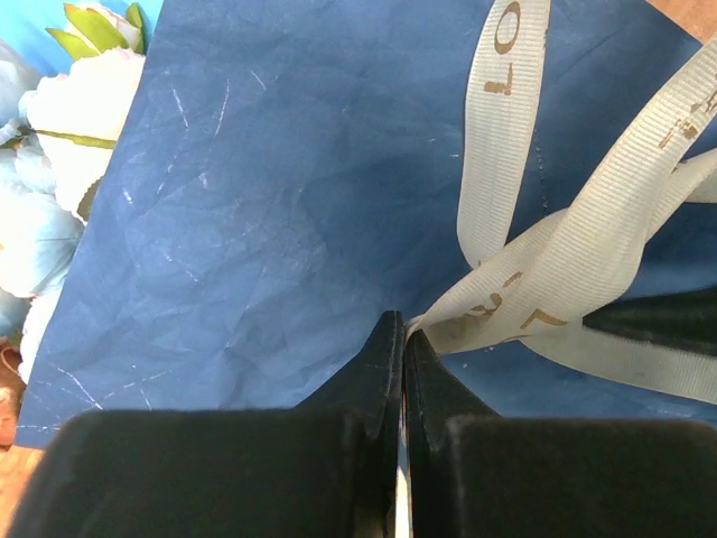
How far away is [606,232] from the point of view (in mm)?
104

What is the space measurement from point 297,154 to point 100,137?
74 mm

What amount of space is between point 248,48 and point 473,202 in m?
0.072

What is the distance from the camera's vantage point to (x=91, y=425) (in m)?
0.036

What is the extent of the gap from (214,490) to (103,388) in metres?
0.164

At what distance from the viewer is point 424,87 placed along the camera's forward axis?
0.425ft

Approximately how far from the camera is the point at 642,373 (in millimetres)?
142

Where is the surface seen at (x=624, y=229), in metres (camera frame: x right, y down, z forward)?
(0.060, -0.009, 0.104)

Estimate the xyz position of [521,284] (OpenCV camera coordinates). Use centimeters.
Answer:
(4.0, 0.4, 11.5)

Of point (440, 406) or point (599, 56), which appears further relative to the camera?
point (599, 56)

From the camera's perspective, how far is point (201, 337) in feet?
0.533

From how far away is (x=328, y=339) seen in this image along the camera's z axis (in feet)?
0.547

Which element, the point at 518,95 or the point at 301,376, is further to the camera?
the point at 301,376

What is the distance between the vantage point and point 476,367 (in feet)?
0.535

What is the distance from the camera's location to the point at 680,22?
0.514 ft

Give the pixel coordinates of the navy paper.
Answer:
(261, 224)

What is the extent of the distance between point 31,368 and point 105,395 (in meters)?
0.025

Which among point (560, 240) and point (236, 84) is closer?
point (560, 240)
